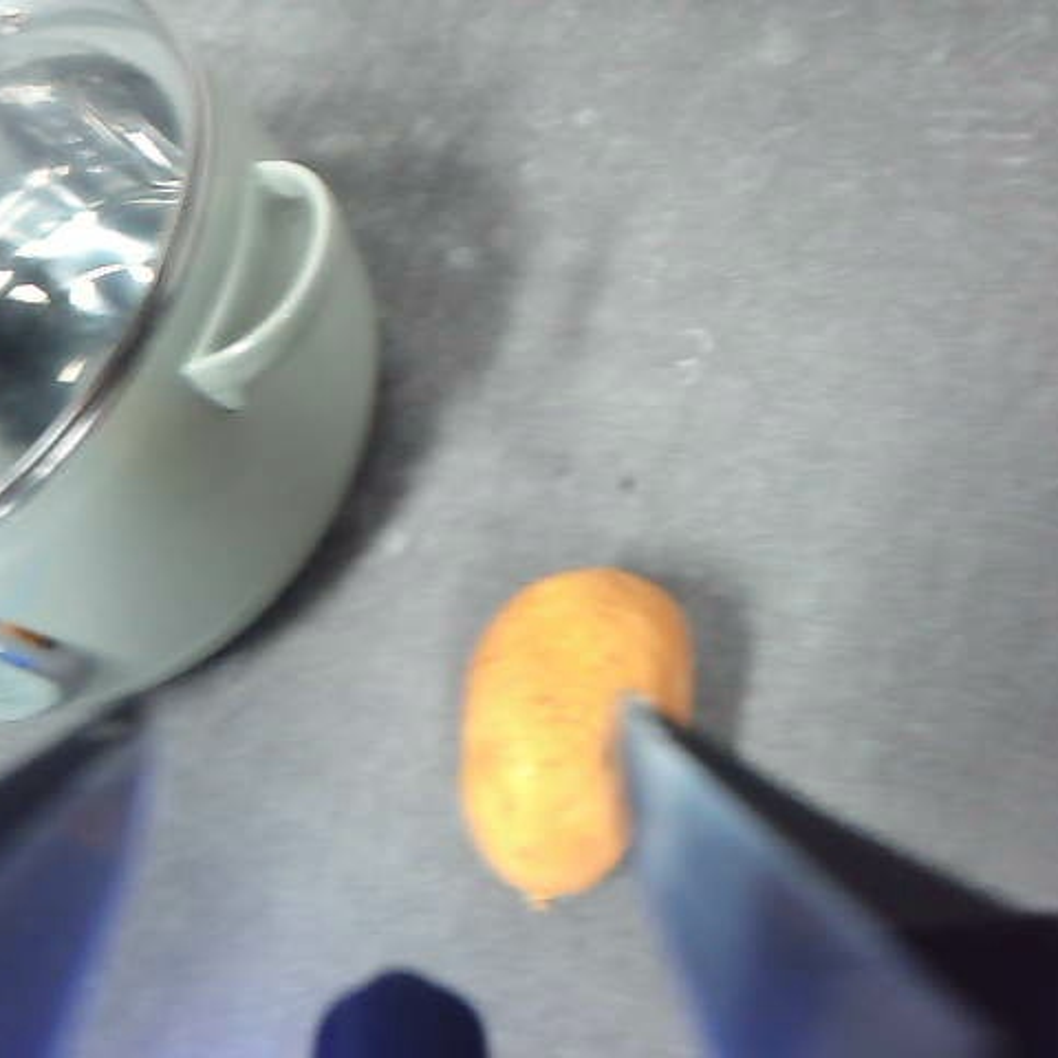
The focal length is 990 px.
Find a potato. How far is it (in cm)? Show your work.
Position in the image: (585, 640)
Edges: (492, 868), (636, 575)
Size in the image = √((636 − 492)² + (868 − 575)²) = 326 px
Actual size ≈ 9.2 cm
Distance = focal length × actual size ÷ size in the image = 990 × 9.2 ÷ 326 = 27.9 cm
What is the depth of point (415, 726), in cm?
34.2
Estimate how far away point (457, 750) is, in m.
0.333
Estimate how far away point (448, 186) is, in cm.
42.6
